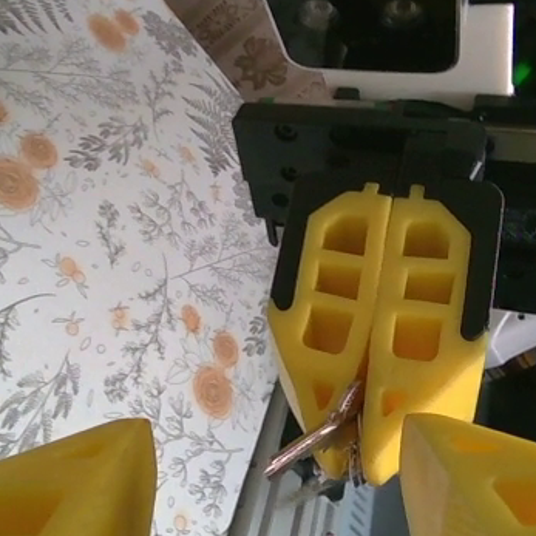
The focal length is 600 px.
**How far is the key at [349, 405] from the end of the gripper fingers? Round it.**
Distance from the claw tips to the key at [349, 405] is estimated at 4 cm.

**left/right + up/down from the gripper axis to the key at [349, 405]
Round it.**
The sideways and vertical offset from the gripper's axis to the key at [349, 405] is 2 cm to the right and 2 cm down.

